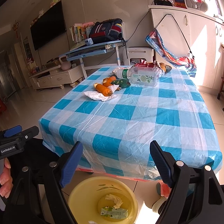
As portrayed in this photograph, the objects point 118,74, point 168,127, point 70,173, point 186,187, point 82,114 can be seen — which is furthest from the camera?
point 118,74

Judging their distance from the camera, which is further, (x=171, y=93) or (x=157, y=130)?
(x=171, y=93)

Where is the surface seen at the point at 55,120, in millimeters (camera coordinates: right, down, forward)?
(-166, 22, 277)

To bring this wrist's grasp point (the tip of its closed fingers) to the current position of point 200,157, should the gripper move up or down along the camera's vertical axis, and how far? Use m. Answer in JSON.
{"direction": "down", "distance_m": 0.036}

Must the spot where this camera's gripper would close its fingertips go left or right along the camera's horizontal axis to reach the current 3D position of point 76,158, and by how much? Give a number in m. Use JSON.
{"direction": "left", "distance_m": 0.041}

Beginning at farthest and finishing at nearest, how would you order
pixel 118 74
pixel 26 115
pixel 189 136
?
pixel 26 115 → pixel 118 74 → pixel 189 136

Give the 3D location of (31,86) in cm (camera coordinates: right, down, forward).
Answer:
(-272.4, -88.5, 272.0)

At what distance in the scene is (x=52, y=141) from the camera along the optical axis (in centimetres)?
31.8

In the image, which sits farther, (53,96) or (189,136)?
(53,96)

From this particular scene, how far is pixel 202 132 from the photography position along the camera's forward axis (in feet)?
0.500

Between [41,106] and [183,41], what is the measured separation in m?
2.029

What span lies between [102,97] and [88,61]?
1.515 m

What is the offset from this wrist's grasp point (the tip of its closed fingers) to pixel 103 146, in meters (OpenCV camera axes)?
(-0.024, 0.024, 0.065)

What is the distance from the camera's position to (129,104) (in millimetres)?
276

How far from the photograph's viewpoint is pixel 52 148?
0.344m

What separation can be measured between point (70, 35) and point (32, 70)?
4.589 ft

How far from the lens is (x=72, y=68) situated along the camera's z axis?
4.673 feet

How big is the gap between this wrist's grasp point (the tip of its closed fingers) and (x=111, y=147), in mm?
63

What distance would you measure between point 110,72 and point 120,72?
15.0 cm

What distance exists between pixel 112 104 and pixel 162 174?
0.234 m

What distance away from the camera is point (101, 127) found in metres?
0.226

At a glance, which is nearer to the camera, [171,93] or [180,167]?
[180,167]

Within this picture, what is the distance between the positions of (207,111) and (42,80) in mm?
2444

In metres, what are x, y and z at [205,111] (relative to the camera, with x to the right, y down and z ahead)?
(0.240, -0.005, 0.194)

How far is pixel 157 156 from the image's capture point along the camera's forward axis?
0.087 m

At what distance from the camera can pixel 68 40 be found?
1443mm

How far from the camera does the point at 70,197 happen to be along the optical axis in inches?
9.37
